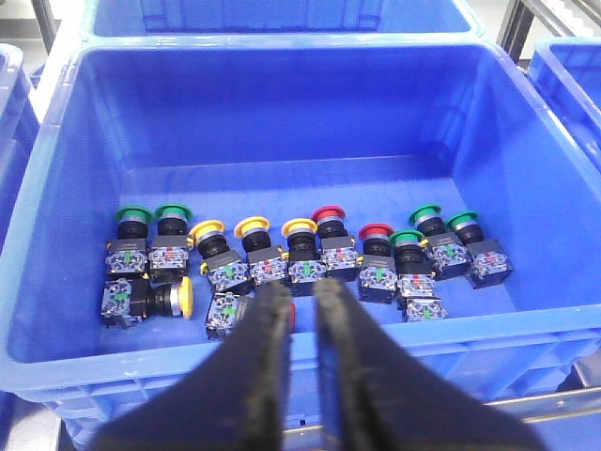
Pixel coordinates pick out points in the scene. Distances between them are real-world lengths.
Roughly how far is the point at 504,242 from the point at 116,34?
49.4 centimetres

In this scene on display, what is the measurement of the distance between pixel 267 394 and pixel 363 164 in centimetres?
51.2

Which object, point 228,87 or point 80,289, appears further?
point 228,87

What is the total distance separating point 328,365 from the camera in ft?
0.367

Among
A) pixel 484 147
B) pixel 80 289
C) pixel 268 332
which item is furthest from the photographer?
pixel 484 147

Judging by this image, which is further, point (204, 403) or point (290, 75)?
point (290, 75)

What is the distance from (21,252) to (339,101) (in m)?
0.345

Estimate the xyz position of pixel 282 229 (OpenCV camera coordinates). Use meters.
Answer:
(-0.021, 0.026, 0.504)

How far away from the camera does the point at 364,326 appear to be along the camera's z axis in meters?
0.087

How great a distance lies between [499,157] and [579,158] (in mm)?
99

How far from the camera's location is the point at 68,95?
0.384 metres

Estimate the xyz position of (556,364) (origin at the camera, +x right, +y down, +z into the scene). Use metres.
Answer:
(0.186, 0.115, 0.341)

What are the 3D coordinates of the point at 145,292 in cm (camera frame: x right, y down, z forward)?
(-13.8, 7.7, 41.1)

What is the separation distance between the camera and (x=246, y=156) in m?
0.554

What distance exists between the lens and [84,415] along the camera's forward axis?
29.8 cm

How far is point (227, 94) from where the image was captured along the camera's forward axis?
48.3cm

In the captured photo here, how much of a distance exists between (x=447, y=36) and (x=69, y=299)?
434 mm

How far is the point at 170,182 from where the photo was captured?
0.533 m

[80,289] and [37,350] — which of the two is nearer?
[37,350]

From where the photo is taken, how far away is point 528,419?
0.391m

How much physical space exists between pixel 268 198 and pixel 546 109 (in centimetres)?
29.2

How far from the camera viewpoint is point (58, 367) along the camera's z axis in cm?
24.2

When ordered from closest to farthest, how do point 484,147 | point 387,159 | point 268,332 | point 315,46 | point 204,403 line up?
1. point 204,403
2. point 268,332
3. point 315,46
4. point 484,147
5. point 387,159
